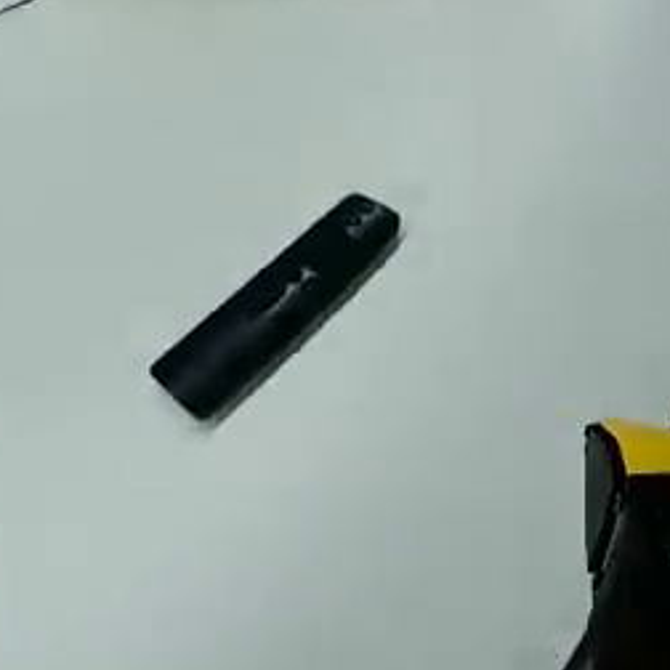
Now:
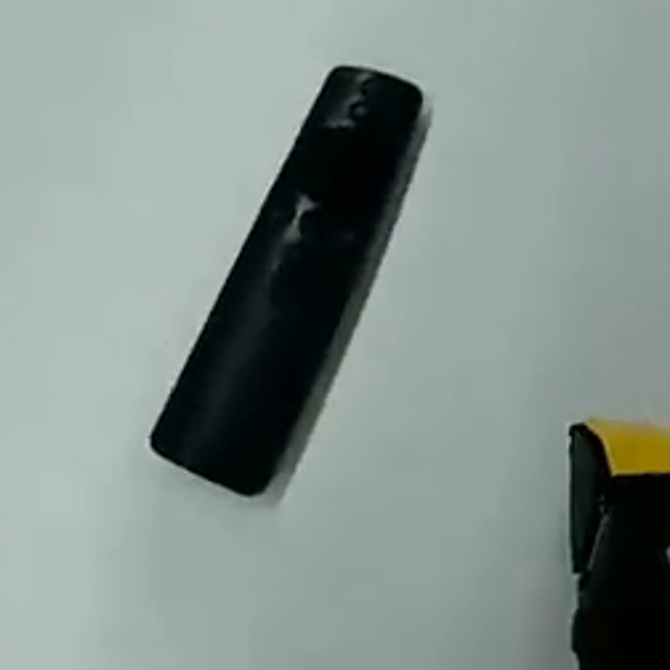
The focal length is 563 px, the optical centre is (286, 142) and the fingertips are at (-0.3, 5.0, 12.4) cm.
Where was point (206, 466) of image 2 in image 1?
[181, 395]
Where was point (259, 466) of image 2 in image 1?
[209, 405]
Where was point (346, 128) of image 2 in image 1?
[345, 232]
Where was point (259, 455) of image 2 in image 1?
[212, 399]
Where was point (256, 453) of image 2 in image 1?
[211, 398]
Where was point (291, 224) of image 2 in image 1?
[294, 282]
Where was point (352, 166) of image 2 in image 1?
[339, 256]
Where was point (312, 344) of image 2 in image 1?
[265, 351]
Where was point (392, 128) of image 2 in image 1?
[373, 239]
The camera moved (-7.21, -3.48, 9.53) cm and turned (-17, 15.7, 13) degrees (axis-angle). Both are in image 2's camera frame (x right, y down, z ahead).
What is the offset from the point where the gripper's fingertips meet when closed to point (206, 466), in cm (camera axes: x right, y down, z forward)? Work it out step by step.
Match in image 1: (181, 395)
Lens distortion: large, but it has little effect on this depth
Corrected for the turn = (181, 395) rotated by (17, -15.7, -13) degrees = (70, 259)
Shift in y = 259 - 466 = -207 px
Pixels from centre = 259 - 142 = 117 px
Depth = (focal length × move down - pixels from centre × move ahead) / shift = (563 × (-3.48) - 117 × 9.53) / (-207) = (-1959.24 - 1115.01) / (-207) = -3074.25 / (-207) = 14.9 cm
Right of the camera ≈ -2.4 cm
Down from the camera ≈ 9.8 cm
From the fingertips = (right, down, depth) - fingertips = (-2.4, 9.8, 14.9) - (-0.3, 5.0, 12.4) = (-2.1, 4.8, 2.5) cm
Between the fingers? no
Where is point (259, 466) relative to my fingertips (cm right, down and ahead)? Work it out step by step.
Match in image 1: (209, 405)
Lens distortion: large, but it has little effect on this depth
Corrected for the turn = (209, 405) rotated by (17, -15.7, -13) degrees = (100, 259)
Shift in y = 259 - 466 = -207 px
Pixels from centre = 259 - 142 = 117 px
Depth = (focal length × move down - pixels from centre × move ahead) / shift = (563 × (-3.48) - 117 × 9.53) / (-207) = (-1959.24 - 1115.01) / (-207) = -3074.25 / (-207) = 14.9 cm
Right of the camera ≈ -0.8 cm
Down from the camera ≈ 9.7 cm
From the fingertips = (right, down, depth) - fingertips = (-0.8, 9.7, 14.9) - (-0.3, 5.0, 12.4) = (-0.5, 4.7, 2.5) cm
Between the fingers? no
